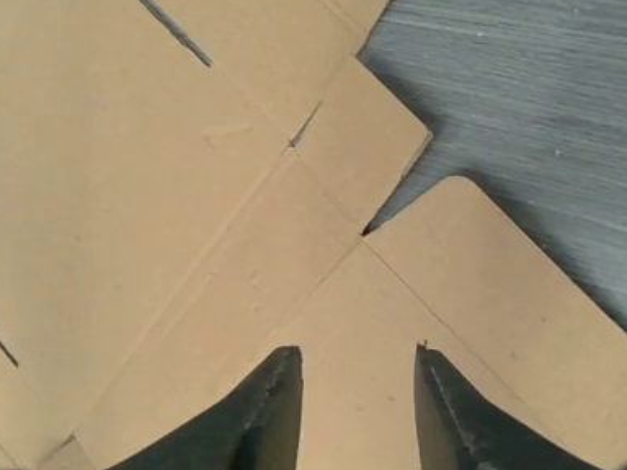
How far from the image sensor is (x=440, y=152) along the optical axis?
28.9 cm

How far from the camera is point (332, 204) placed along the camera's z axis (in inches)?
12.48

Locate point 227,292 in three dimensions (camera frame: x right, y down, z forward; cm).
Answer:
(-4.6, 3.2, 35.4)

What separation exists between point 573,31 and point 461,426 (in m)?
0.21

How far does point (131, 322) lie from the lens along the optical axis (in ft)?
1.28

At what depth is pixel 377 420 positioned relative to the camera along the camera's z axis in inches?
12.70

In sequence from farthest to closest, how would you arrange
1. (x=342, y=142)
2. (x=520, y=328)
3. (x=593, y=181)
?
1. (x=342, y=142)
2. (x=520, y=328)
3. (x=593, y=181)

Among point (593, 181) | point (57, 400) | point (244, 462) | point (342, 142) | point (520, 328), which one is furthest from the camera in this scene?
point (57, 400)

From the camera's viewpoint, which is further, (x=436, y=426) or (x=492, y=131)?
(x=492, y=131)

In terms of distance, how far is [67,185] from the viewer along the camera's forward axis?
0.40 metres

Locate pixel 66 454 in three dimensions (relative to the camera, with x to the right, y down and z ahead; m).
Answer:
(-0.168, 0.150, 0.439)

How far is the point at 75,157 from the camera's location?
0.39 metres

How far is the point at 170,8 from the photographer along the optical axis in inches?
13.55

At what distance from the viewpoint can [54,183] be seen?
1.322 ft

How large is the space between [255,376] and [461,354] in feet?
0.65

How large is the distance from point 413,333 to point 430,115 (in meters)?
0.10

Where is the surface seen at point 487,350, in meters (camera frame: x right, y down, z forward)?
(0.081, 0.054, 0.291)

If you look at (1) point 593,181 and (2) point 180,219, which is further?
(2) point 180,219

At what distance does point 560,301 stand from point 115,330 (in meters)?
0.26

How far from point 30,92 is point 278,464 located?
35.3 cm

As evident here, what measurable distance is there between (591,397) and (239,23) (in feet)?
0.80

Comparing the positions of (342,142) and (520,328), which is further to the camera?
(342,142)

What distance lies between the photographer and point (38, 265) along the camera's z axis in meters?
0.42
